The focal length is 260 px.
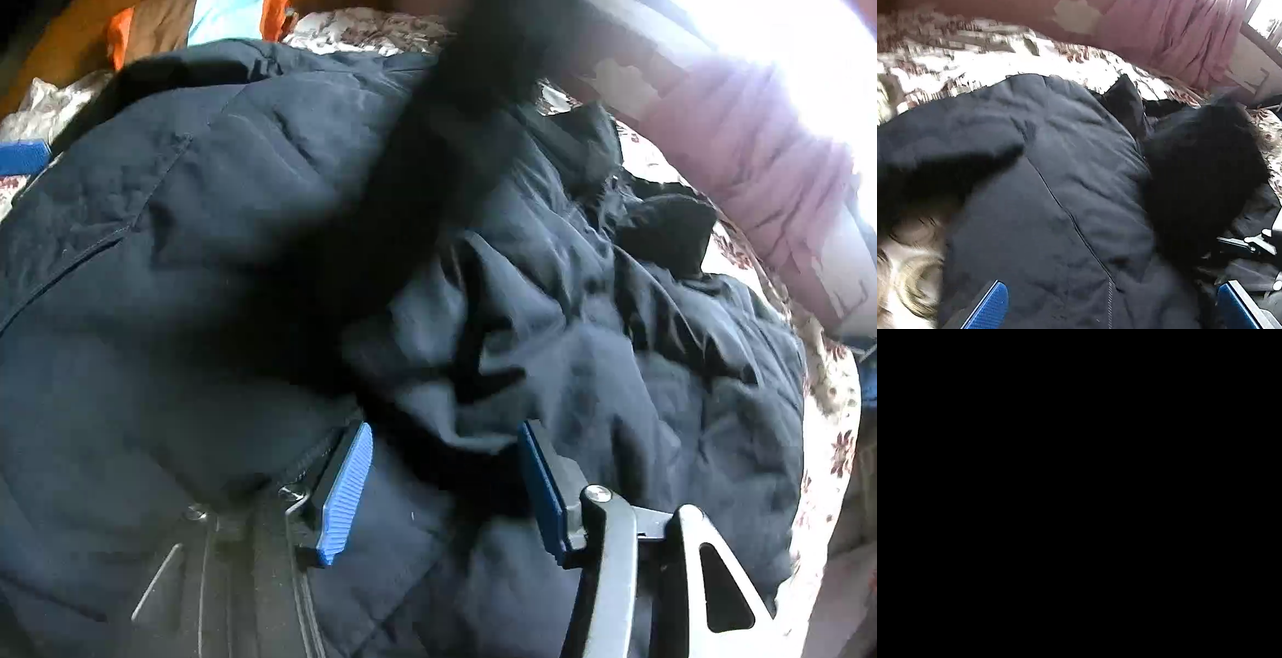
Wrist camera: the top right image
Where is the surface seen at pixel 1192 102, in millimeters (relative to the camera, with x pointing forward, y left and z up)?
(894, -418, 251)

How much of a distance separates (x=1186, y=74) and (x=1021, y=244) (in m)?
1.23

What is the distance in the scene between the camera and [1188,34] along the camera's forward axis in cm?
101.7

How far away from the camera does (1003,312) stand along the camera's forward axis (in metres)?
0.10

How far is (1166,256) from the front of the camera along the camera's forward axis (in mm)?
213

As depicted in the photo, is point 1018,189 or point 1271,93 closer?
point 1018,189

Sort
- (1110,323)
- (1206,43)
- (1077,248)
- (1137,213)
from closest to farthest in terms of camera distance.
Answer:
1. (1110,323)
2. (1077,248)
3. (1137,213)
4. (1206,43)

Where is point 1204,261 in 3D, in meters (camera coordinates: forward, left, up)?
(0.222, -0.126, -0.096)

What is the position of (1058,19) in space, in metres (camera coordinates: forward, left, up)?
(1.027, 0.113, 0.661)

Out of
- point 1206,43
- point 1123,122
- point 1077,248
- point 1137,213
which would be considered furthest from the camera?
point 1206,43

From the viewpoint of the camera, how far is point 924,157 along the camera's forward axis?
0.510 feet

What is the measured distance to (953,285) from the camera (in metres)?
0.12

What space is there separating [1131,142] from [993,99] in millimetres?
202

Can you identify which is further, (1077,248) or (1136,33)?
(1136,33)

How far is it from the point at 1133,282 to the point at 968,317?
131 millimetres

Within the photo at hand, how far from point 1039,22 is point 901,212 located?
1111mm

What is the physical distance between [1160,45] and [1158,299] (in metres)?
1.16

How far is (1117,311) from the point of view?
0.494 ft

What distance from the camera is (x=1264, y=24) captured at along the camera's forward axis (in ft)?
3.36

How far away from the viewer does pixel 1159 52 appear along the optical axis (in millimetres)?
1094

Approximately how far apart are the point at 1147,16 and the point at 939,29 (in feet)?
2.77

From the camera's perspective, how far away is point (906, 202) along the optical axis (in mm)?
155

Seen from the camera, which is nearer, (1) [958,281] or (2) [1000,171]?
(1) [958,281]
